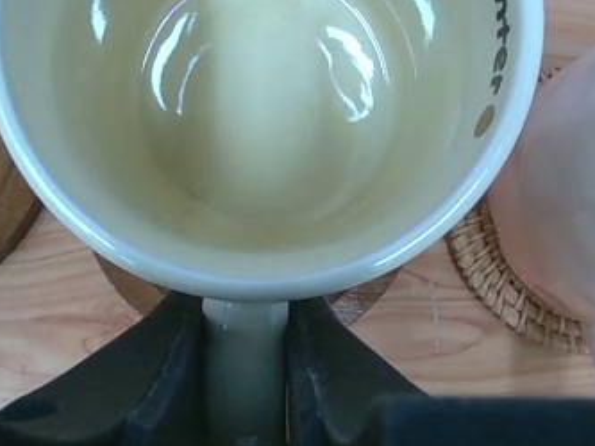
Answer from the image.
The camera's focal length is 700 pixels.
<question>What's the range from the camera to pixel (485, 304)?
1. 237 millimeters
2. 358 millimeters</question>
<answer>1.</answer>
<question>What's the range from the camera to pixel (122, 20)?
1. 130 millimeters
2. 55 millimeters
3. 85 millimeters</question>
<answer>1.</answer>
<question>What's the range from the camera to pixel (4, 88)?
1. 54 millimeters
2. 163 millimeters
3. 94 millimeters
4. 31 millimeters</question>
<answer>3.</answer>
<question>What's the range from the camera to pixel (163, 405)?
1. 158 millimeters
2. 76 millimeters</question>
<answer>2.</answer>
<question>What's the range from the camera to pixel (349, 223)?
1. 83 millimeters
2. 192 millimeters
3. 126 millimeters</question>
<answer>3.</answer>
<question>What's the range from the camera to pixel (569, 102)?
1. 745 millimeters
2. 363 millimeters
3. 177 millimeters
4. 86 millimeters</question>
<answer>3.</answer>
